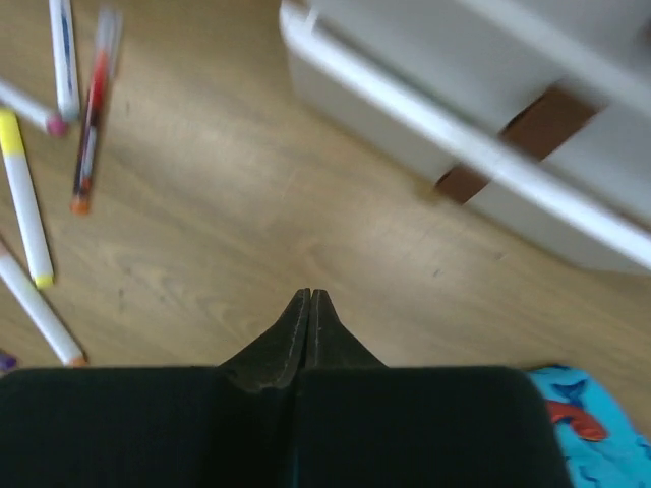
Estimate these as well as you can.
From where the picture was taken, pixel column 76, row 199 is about 28 centimeters away.
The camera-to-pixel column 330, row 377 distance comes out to 3 centimeters.
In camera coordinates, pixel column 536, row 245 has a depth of 28 centimeters.
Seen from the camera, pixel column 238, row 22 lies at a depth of 28 centimeters.
